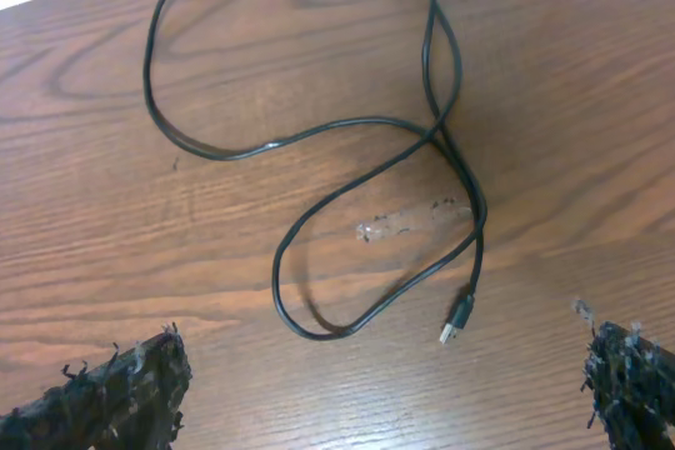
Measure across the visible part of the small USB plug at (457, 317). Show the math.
Actual size ≈ 3.2 cm
Endpoints: (448, 339), (468, 294)
Size in the image = √((468 - 448)² + (339 - 294)²) = 49 px
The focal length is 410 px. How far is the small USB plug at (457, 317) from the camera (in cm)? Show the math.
Depth = focal length × actual size / size in the image = 410 × 3.2 / 49 = 26.8 cm
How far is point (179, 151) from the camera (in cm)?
33.1
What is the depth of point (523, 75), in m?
0.301
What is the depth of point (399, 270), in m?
0.282
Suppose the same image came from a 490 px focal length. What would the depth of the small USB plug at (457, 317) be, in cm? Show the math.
Depth = focal length × actual size / size in the image = 490 × 3.2 / 49 = 32.0 cm
